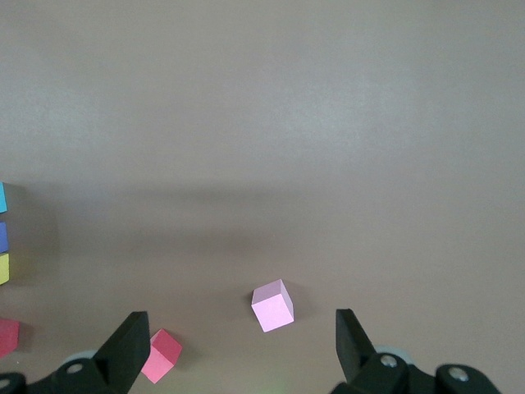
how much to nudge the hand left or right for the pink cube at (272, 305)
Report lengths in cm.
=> Looks like 2.9 cm right.
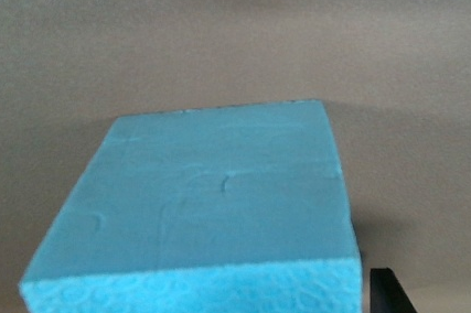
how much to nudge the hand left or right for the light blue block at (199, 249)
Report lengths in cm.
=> Looks like 0.3 cm left.
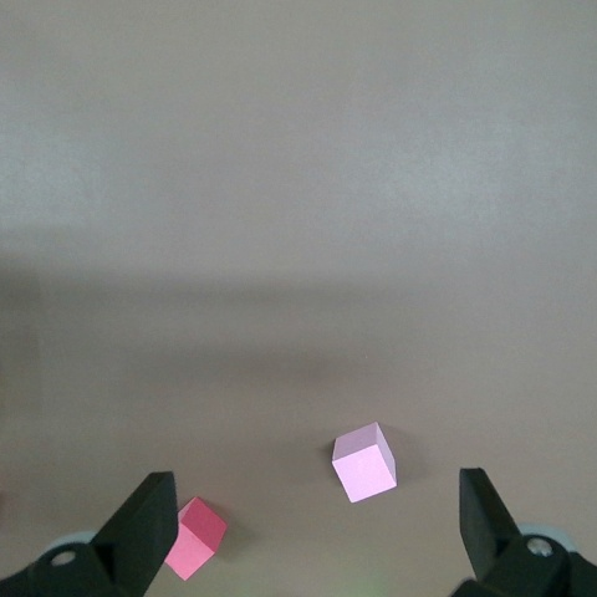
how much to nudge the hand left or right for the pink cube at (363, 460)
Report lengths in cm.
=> Looks like 2.9 cm right.
